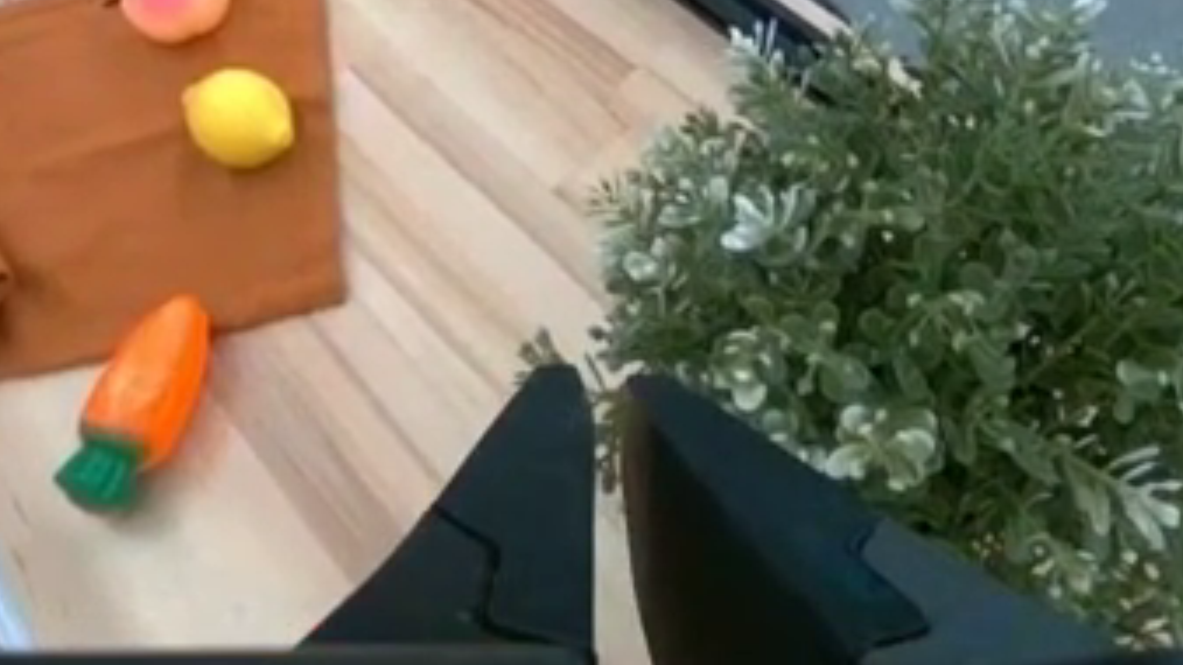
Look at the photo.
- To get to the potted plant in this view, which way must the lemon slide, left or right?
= right
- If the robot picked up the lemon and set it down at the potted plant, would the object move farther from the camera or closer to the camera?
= closer
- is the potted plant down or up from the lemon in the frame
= down
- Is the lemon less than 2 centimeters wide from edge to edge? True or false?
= False.
